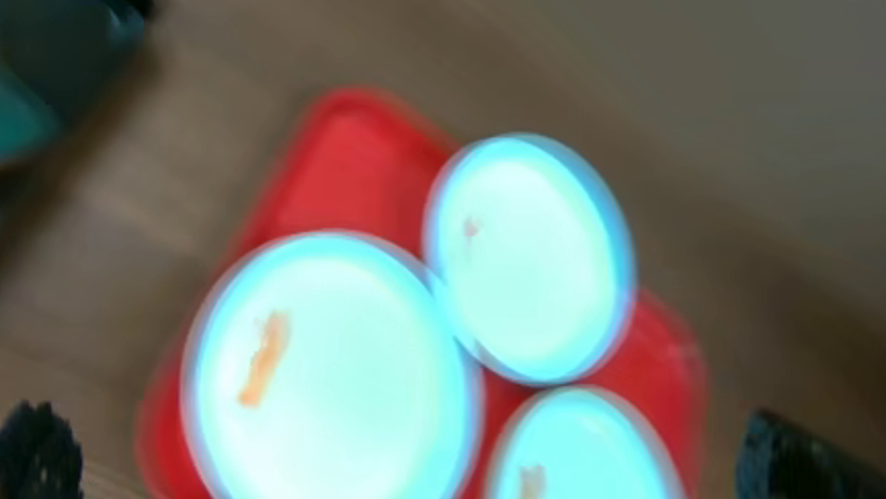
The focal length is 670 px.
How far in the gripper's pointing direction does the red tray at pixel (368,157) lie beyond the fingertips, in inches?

14.8in

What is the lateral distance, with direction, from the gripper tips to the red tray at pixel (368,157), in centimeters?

left 2.8cm

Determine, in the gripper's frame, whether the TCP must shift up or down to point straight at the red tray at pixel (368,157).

down

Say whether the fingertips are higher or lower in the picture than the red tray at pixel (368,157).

lower

